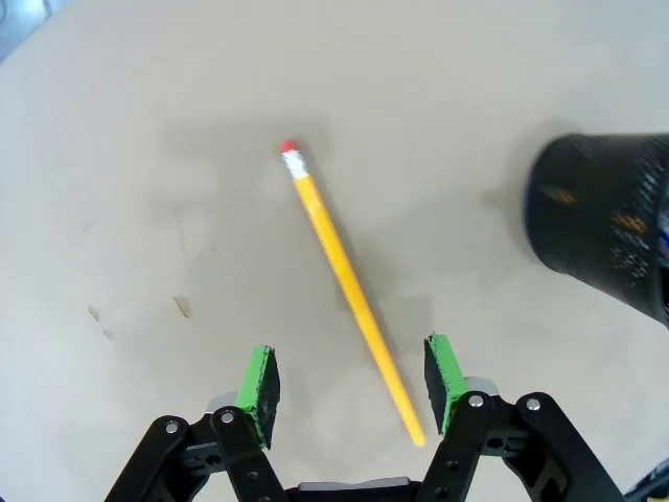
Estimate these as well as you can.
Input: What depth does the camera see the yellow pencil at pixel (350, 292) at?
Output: The depth is 182 mm.
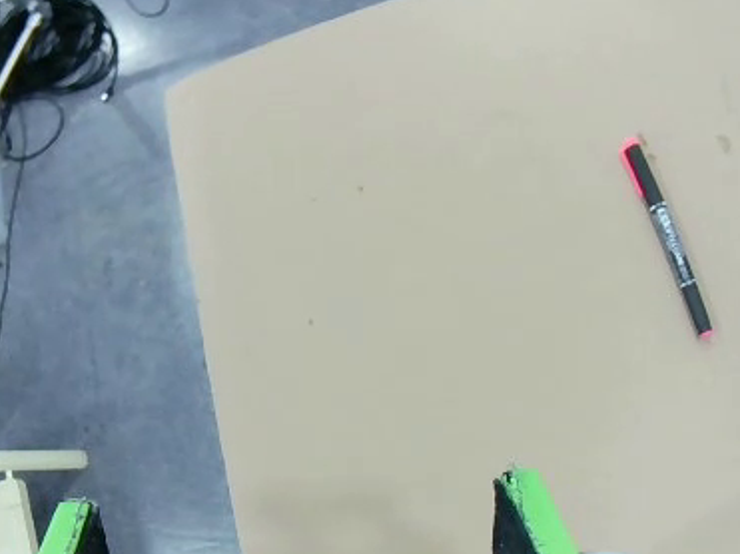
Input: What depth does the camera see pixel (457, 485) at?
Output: The depth is 419 mm.
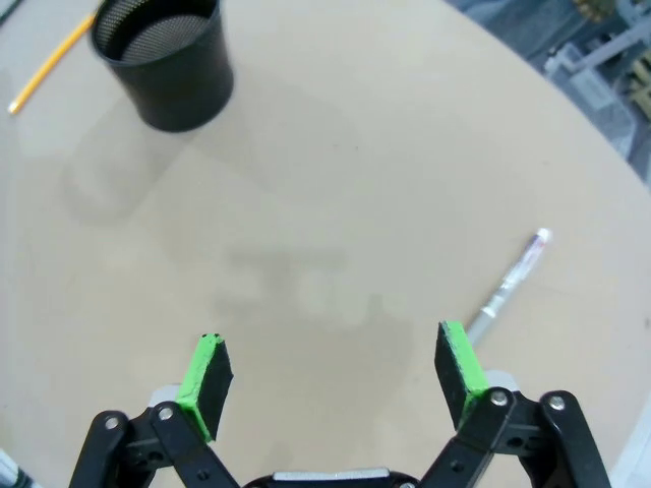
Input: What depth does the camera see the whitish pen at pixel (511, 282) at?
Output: The depth is 278 mm.
